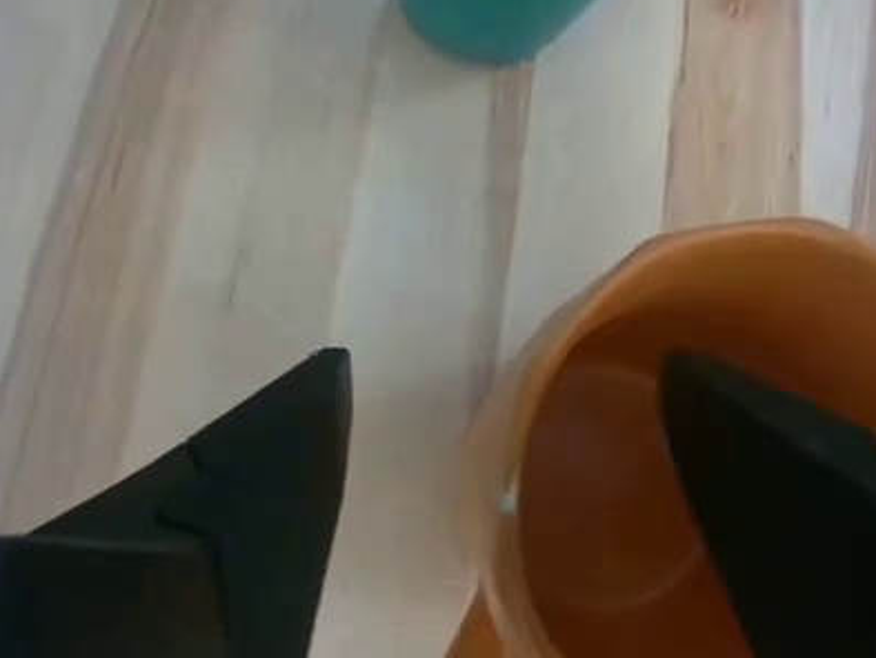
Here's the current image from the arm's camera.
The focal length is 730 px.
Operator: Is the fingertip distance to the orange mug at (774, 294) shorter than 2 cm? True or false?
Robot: false
